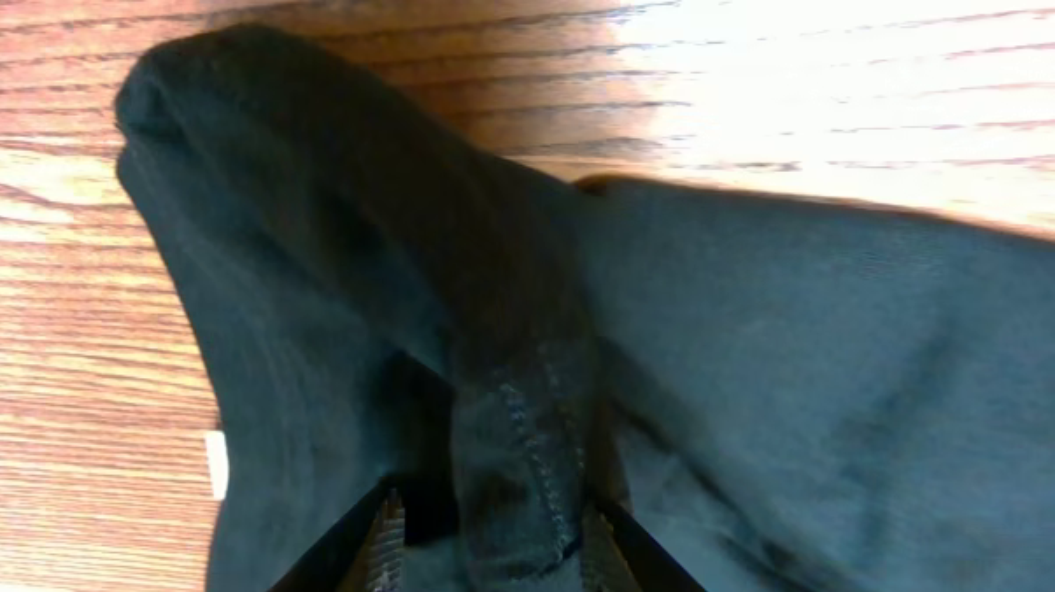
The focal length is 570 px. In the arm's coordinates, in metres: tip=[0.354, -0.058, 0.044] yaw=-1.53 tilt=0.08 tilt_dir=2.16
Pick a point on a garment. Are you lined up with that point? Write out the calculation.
Garment: at (757, 365)
Where the gripper would land: (496, 471)
Error right in the picture ≈ 0.058 m
Error up in the picture ≈ 0.002 m
Picture right, in the arm's axes = (cos(yaw), sin(yaw)) = (cos(-1.53), sin(-1.53)) = (0.041, -0.999)
Picture up, in the arm's axes = (-sin(yaw), cos(yaw)) = (0.999, 0.041)
Move = error right * picture right + error up * picture up = 0.058 * (0.041, -0.999) + 0.002 * (0.999, 0.041) = (0.004, -0.058) m
New position = tip + move = (0.354, -0.058) + (0.004, -0.058) = (0.358, -0.116) m
Distance to move = sqrt(0.004^2 + (-0.058)^2) = 0.058 m
Lined up (within 0.02 m)? 0.058 >= 0.02, so no
